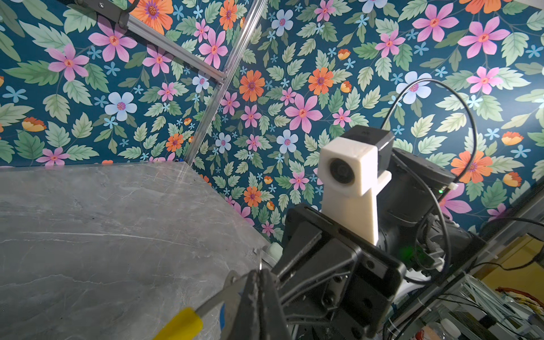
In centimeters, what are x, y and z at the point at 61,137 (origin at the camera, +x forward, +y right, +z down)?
(49.8, -52.4, -8.5)

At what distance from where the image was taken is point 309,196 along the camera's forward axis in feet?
2.43

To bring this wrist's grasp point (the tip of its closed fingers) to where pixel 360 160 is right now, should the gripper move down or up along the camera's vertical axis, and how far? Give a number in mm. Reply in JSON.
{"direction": "up", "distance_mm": 58}

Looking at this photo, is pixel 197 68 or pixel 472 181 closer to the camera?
pixel 472 181

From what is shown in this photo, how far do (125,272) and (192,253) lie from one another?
0.507 ft

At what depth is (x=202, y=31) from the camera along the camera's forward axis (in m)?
0.64

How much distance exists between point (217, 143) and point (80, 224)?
22.07 inches

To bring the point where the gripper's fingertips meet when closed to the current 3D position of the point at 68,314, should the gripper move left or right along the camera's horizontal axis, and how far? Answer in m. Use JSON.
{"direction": "left", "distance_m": 0.304}

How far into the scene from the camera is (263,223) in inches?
32.70

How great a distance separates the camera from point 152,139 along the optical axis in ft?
2.40

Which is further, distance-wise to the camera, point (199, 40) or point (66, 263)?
point (199, 40)

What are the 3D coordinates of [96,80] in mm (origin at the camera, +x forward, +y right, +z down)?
(495, -428, -222)

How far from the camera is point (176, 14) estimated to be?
1.796ft

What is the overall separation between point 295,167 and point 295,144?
86mm

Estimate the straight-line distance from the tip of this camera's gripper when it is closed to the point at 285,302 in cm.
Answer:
4.2

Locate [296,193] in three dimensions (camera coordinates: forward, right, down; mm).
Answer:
(760, 140, 82)

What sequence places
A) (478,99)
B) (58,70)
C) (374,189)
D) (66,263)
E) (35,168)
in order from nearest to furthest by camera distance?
(374,189) → (66,263) → (58,70) → (35,168) → (478,99)

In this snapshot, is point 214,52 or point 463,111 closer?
point 463,111

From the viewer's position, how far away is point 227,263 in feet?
1.81

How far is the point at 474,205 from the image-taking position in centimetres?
54.1

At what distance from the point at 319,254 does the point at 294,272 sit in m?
0.02

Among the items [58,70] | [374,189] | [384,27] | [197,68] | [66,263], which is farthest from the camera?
[197,68]

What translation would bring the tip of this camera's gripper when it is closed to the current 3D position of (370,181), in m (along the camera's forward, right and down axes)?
(0.040, 0.078, -0.045)

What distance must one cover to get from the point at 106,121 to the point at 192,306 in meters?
0.54

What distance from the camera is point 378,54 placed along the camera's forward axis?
599 millimetres

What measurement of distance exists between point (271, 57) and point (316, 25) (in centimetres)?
18.5

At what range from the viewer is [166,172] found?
0.74 m
